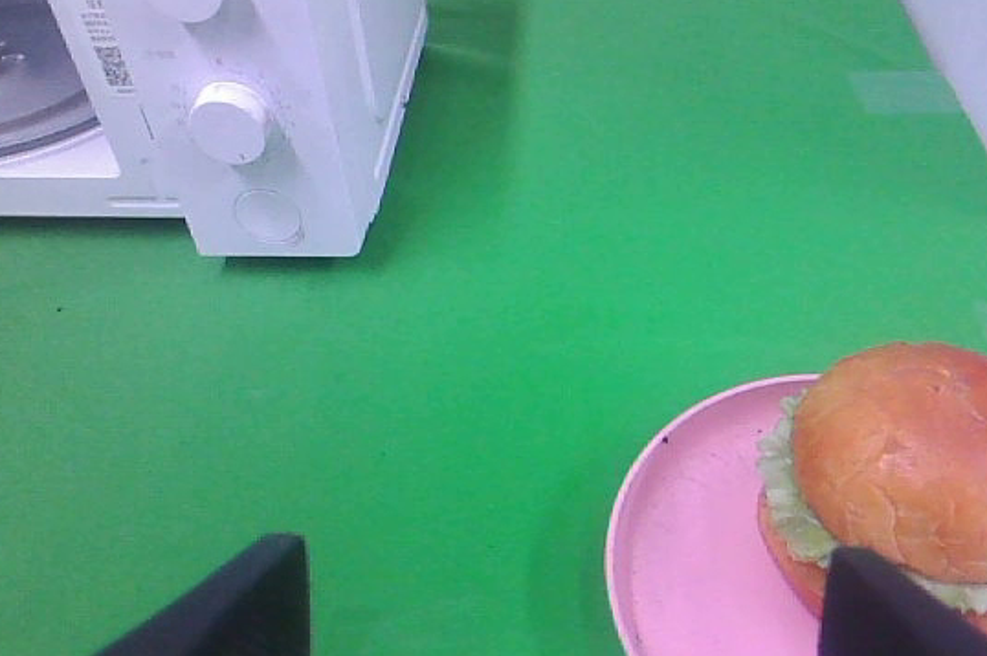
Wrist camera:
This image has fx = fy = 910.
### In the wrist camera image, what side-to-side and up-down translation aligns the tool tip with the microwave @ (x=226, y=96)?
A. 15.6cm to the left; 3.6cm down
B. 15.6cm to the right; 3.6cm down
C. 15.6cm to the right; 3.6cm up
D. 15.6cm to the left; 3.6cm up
D

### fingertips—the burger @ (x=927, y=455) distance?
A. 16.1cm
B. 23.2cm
B

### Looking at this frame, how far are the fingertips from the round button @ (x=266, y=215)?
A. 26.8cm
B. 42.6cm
B

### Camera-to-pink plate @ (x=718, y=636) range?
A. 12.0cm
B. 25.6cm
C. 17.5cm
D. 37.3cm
D

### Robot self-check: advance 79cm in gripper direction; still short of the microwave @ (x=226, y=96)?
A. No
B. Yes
A

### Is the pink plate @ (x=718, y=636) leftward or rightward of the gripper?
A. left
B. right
B

